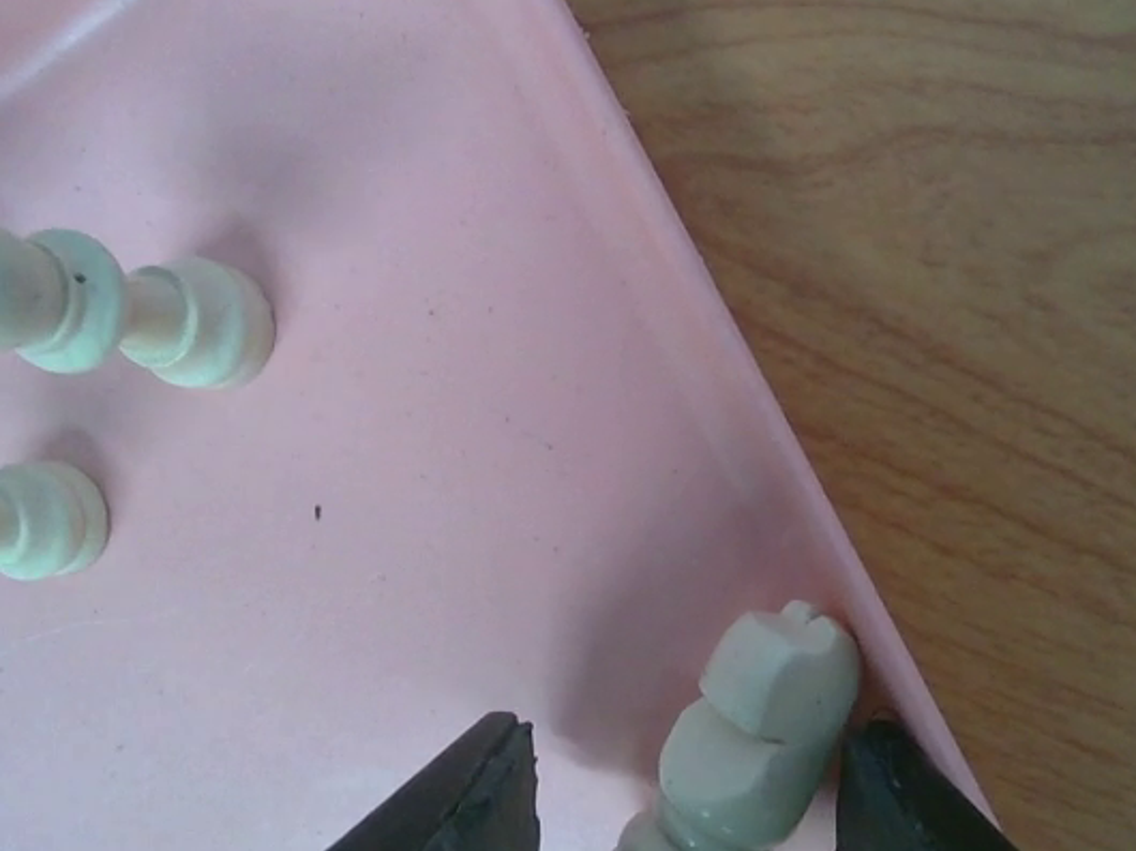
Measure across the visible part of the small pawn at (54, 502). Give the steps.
Actual span: about 1.5 cm
Opposite edges: (54, 461), (54, 575)
Span in the image = 575 - 461 = 114 px
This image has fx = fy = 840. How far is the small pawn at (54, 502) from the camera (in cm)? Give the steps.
Depth = focal length * actual span / span in the image = 840 * 1.5 / 114 = 11.1 cm
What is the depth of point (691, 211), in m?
0.101
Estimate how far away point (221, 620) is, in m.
0.113
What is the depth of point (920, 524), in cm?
9.7
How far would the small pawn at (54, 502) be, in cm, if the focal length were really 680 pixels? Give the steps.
Depth = focal length * actual span / span in the image = 680 * 1.5 / 114 = 8.9 cm
